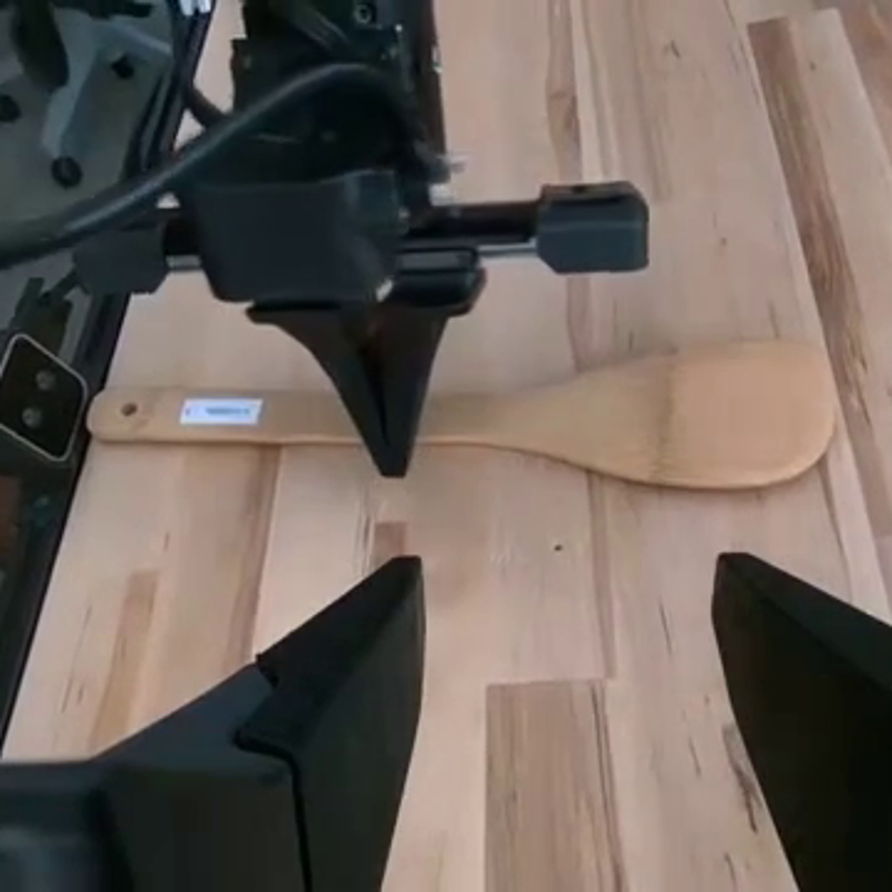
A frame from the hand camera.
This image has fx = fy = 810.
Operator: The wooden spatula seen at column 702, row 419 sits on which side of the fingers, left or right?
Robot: right
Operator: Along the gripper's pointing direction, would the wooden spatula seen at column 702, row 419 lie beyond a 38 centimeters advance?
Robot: Nope.
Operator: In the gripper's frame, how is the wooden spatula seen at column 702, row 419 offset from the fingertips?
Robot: 6.3 centimeters right; 4.0 centimeters down; 18.9 centimeters forward.
